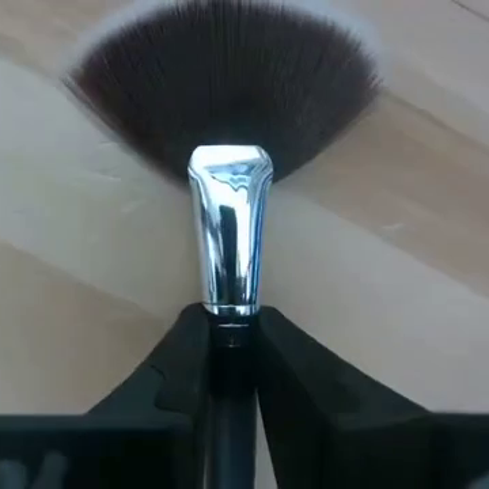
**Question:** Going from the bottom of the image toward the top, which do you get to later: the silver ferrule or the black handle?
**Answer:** the silver ferrule

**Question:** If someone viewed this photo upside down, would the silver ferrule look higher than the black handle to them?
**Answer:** no

